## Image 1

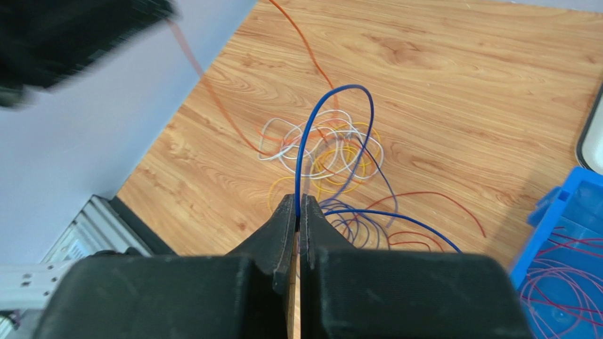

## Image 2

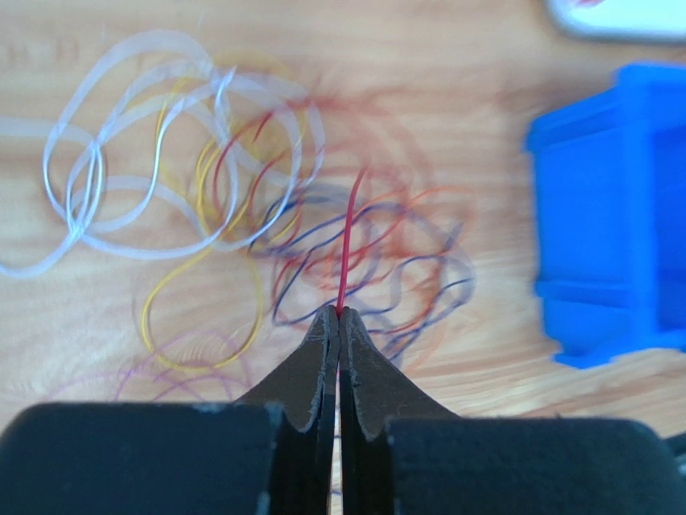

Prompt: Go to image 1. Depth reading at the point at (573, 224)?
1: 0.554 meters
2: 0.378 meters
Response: 2

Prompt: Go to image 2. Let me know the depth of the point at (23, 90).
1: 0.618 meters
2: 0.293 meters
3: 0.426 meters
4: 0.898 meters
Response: 2

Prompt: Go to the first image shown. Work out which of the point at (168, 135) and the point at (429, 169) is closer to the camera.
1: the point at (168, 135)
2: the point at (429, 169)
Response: 2

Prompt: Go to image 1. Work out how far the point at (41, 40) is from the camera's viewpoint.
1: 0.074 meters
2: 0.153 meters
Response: 2

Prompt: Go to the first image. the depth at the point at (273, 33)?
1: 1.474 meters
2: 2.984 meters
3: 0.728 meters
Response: 3

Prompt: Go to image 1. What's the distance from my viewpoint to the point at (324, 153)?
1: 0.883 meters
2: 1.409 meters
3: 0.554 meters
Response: 3

